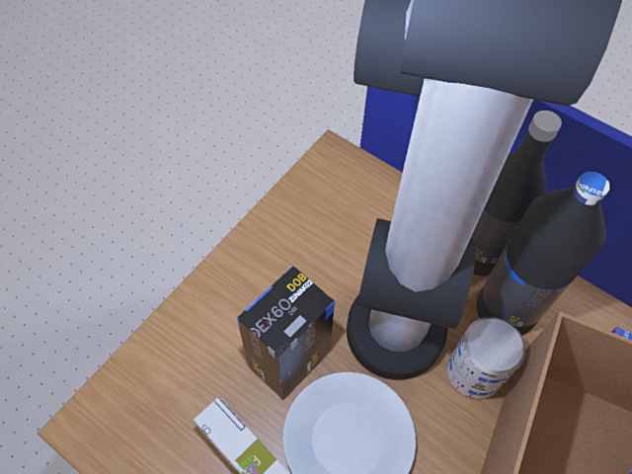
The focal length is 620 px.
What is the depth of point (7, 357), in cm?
158.0
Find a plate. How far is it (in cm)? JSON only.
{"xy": [349, 428], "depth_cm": 80.3}
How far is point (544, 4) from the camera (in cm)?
35.0
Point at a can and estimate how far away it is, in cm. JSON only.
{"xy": [486, 357], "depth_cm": 74.2}
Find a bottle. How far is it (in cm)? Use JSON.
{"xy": [513, 192], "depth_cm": 74.9}
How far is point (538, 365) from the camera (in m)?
0.70
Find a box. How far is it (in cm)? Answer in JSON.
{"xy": [287, 331], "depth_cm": 68.8}
